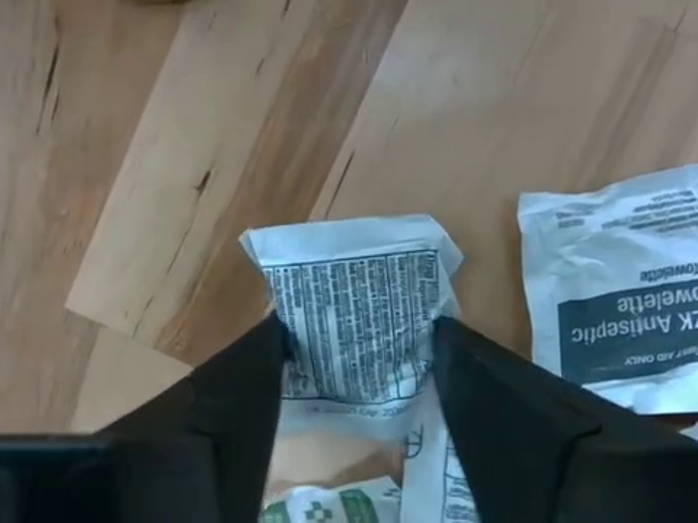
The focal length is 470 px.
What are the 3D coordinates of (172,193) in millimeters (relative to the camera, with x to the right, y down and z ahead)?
(-34, -13, 87)

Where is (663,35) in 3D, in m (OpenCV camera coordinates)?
(0.054, -0.039, 0.086)

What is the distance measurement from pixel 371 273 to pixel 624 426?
45 millimetres

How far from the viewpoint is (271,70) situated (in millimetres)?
84

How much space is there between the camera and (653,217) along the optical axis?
0.291 feet

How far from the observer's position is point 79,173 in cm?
8.6

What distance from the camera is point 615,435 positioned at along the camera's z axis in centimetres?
6.1

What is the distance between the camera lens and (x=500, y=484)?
0.07m

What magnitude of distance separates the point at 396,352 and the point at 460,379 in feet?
0.04

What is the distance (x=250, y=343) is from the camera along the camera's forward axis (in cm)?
8.9

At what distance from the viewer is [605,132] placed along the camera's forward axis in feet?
0.29

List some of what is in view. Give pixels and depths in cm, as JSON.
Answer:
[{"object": "printed packet", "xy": [281, 297], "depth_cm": 8.9}]

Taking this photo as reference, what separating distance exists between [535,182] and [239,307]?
0.198 ft

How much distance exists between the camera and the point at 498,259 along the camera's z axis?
0.09 m

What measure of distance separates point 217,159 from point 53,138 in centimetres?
3.2
